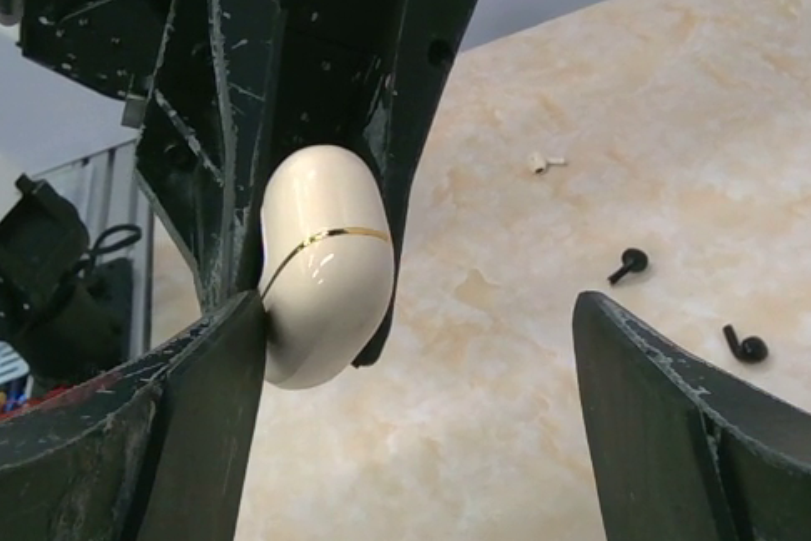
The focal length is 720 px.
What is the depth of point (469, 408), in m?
0.442
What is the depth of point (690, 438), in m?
0.083
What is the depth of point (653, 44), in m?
0.695
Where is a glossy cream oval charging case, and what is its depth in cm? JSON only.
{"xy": [329, 261], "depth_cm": 13.7}
